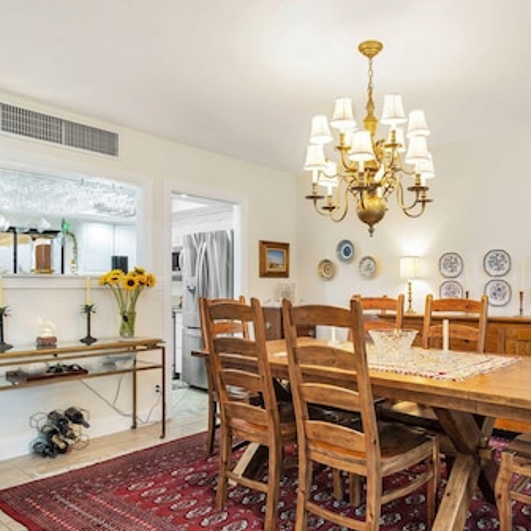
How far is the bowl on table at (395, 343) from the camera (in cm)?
259.4
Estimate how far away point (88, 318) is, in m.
3.693
